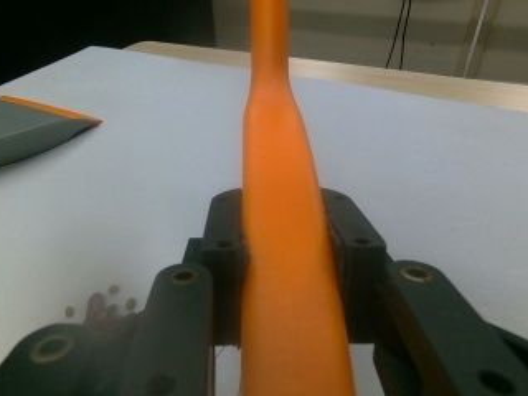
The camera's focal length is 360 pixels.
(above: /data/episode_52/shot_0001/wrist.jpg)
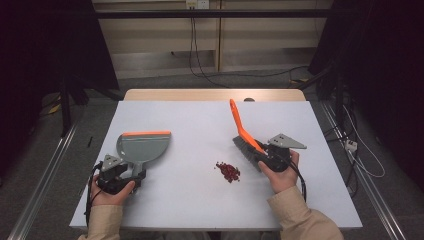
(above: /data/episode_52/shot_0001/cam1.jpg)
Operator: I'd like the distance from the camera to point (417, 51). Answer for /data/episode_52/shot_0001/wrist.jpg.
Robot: roughly 1283 millimeters
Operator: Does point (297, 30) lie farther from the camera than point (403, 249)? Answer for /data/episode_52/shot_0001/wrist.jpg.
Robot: yep
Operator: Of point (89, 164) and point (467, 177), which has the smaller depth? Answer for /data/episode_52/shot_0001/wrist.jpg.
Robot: point (467, 177)
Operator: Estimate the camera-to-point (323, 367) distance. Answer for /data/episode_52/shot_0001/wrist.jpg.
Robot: roughly 65 millimeters
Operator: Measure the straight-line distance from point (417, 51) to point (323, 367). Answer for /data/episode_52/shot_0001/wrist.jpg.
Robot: roughly 1435 millimeters
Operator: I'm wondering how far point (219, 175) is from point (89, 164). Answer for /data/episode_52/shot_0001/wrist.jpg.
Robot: roughly 116 millimeters
